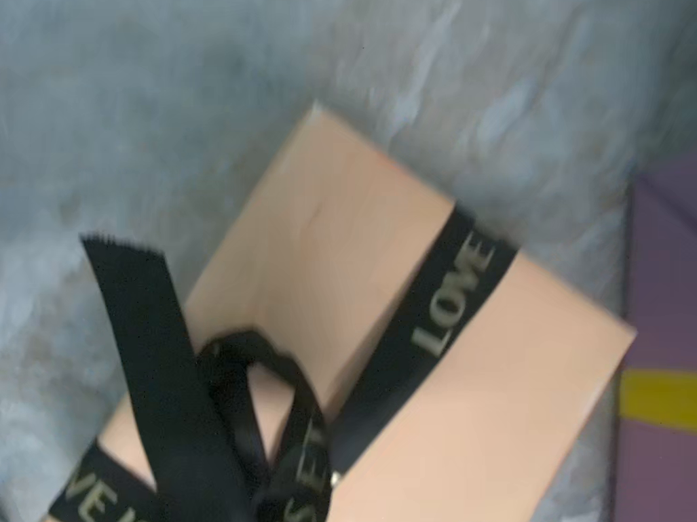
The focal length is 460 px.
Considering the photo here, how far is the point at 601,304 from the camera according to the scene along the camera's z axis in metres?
0.24

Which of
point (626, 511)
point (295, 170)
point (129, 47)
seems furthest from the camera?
point (626, 511)

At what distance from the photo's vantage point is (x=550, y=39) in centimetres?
25.0

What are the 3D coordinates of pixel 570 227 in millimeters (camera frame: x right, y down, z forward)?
(97, -13, 242)

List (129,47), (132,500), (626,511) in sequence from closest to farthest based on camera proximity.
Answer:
(132,500) → (129,47) → (626,511)

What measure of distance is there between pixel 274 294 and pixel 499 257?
0.246ft

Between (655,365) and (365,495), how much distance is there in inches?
5.63

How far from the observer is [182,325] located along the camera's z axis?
13.7cm

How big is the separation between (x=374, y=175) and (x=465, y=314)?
52 mm

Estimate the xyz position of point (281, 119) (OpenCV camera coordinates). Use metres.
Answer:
(-0.033, -0.062, 0.216)

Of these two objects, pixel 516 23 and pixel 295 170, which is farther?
pixel 516 23

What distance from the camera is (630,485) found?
227mm

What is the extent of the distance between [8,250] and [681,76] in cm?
32.3

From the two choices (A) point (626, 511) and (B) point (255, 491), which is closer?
(B) point (255, 491)

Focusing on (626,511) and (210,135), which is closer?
(210,135)

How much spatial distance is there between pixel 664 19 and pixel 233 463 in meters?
0.28

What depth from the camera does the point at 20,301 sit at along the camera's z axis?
0.582 feet

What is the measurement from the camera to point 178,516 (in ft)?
0.40

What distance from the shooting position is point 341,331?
0.15 meters

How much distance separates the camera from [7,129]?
184 millimetres

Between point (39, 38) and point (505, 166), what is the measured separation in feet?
0.74

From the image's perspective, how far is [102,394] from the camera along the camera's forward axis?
183 millimetres

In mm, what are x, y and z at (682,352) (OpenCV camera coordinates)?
(125, 34, 213)
